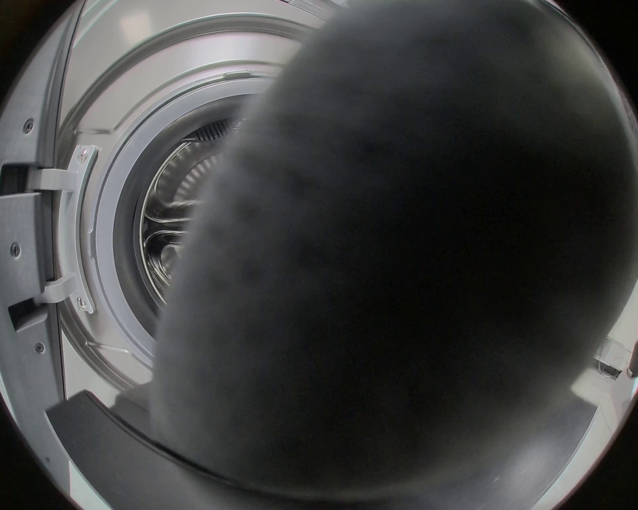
Prompt: Checking: how far is the point at column 166, row 203 from my camera right now? Tell me briefly.
Response: Estimated at 29.9cm.

Prompt: Determine whether the point at column 163, row 235 is positioned at a distance of less than 16cm from the camera.
Response: no

Prompt: Measure the straight-line distance from the point at column 166, row 203 to the point at column 163, row 235. Tell me briefly.
Response: I get 7.4cm.

